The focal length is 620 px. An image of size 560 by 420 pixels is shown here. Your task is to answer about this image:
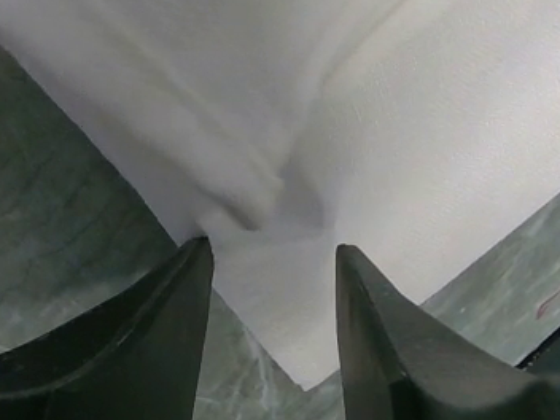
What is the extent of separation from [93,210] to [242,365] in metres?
0.080

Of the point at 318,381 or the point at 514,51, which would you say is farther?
the point at 318,381

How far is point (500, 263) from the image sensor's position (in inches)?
9.17

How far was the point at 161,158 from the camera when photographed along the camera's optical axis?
0.132m

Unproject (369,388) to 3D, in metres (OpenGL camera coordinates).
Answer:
(0.012, -0.024, -0.083)

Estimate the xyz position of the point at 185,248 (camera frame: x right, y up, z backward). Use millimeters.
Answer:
(-20, -8, -135)

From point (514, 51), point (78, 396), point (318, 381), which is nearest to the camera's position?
point (78, 396)

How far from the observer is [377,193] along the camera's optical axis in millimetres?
170

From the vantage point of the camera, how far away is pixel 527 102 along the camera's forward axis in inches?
7.12

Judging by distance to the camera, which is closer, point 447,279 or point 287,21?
point 287,21

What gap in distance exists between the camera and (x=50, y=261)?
0.136m

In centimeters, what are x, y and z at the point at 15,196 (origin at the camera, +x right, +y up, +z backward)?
(-5.2, 0.3, -12.3)

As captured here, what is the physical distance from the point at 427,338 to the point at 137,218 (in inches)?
2.98

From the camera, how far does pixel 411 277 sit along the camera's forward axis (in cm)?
19.9

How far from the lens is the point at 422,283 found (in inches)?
8.11

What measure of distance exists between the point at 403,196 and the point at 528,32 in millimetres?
56

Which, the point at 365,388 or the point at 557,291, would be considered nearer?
the point at 365,388

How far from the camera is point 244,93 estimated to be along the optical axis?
0.133m

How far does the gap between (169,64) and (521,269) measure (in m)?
0.177

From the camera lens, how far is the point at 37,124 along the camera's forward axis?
0.382 feet

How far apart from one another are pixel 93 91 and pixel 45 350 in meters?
0.053

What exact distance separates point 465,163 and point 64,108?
4.52 inches

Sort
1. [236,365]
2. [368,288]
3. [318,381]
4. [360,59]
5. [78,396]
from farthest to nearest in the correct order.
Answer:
[318,381] → [236,365] → [360,59] → [368,288] → [78,396]
